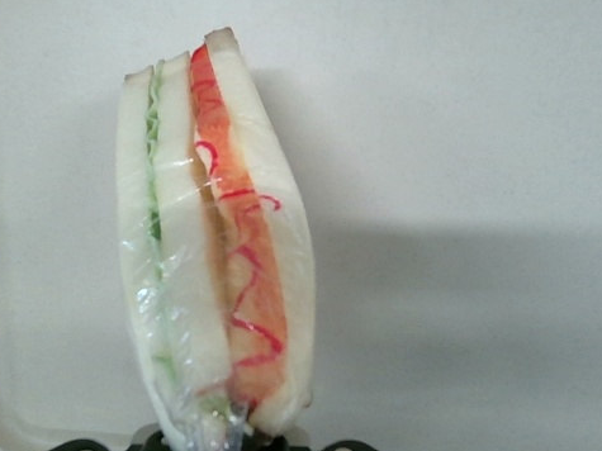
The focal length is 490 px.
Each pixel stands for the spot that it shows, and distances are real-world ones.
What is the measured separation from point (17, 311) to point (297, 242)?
0.200 meters

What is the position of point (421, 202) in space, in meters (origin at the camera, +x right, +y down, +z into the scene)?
(0.057, -0.011, 0.237)

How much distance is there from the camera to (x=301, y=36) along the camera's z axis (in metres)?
0.225

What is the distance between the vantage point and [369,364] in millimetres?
251

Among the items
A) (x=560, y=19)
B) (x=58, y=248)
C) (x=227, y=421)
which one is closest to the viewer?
(x=227, y=421)

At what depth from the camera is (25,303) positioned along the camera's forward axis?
0.250 metres

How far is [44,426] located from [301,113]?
22.1 centimetres

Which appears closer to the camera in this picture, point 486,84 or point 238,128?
point 238,128

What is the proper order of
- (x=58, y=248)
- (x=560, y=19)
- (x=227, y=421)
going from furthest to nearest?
(x=58, y=248) > (x=560, y=19) > (x=227, y=421)

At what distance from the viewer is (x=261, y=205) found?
0.125 metres

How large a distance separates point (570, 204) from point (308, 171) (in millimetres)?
123

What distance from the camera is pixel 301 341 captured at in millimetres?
121

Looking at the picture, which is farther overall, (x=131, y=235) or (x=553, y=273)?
(x=553, y=273)

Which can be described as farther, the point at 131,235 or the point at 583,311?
the point at 583,311

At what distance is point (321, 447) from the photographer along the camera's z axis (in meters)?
0.260

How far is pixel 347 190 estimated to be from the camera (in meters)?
0.236

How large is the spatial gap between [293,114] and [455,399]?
0.165m

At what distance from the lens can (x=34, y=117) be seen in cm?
23.4

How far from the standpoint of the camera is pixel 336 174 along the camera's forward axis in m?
0.235

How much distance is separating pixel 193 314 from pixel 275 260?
0.080 ft

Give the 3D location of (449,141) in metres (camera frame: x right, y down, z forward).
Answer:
(0.068, -0.039, 0.232)

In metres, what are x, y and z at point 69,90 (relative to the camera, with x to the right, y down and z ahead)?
(-0.112, -0.065, 0.231)

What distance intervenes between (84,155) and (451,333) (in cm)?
20.2
